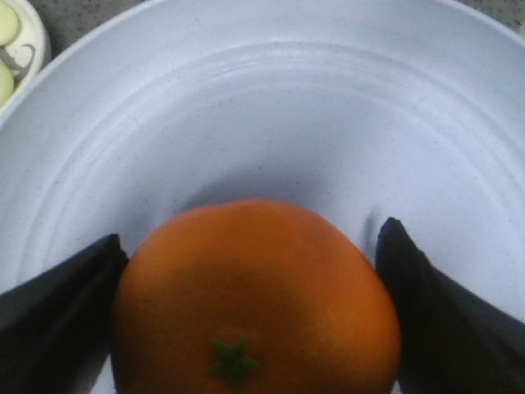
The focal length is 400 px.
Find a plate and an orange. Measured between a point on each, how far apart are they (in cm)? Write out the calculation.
Plate: pixel (363, 112), depth ≈ 15.4 cm
Orange: pixel (248, 297), depth ≈ 7.9 cm
Gap across the image ≈ 6.4 cm
Depth gap = 15.4 − 7.9 = 7.5 cm
Distance = √(gap across the image² + depth gap²) = √(6.4² + 7.5²) = 9.9 cm
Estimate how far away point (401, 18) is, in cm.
14.1
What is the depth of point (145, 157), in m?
0.153
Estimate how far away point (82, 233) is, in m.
0.145
